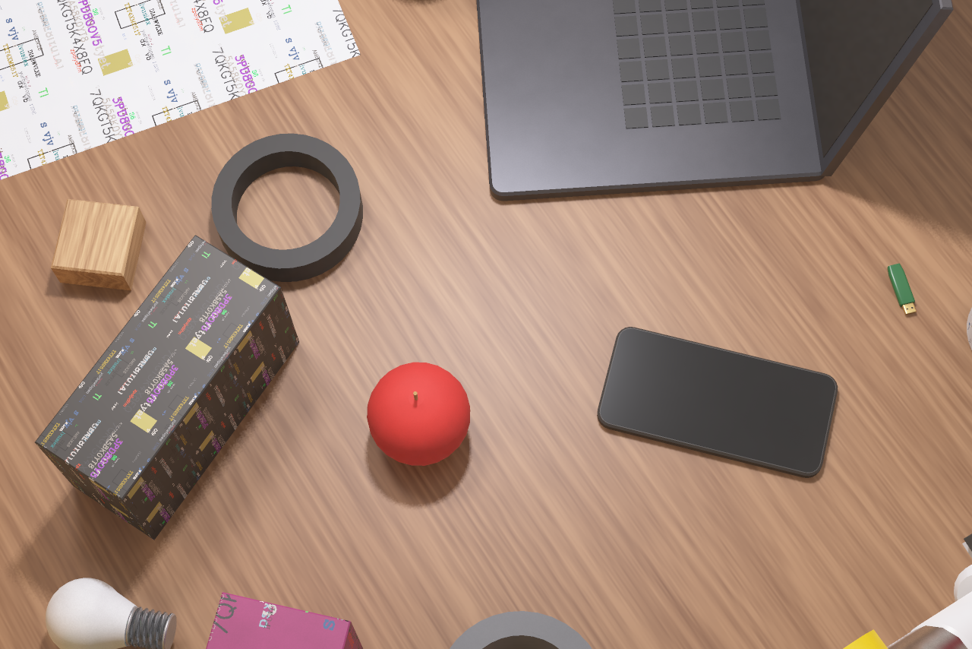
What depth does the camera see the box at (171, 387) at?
1.055 meters.
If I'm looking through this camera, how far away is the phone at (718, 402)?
1.141 meters.
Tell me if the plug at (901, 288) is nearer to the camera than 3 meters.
Yes.
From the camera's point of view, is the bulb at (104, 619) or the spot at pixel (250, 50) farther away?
The spot at pixel (250, 50).
